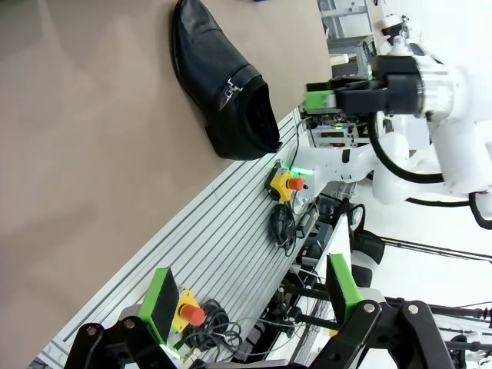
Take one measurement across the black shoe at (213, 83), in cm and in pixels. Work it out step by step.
Real size: about 9.8 cm
Opposite edges: (189, 96), (249, 64)
Size in pixels = sqrt((249 - 189)^2 + (96 - 64)^2) = 68 px
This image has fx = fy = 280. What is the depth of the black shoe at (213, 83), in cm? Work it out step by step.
Depth = focal length * real size / size in pixels = 280 * 9.8 / 68 = 40.4 cm
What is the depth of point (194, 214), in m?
0.62
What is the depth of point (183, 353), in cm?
54.7
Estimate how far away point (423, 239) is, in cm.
267.1
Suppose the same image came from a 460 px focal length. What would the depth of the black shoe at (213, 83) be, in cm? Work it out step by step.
Depth = focal length * real size / size in pixels = 460 * 9.8 / 68 = 66.3 cm
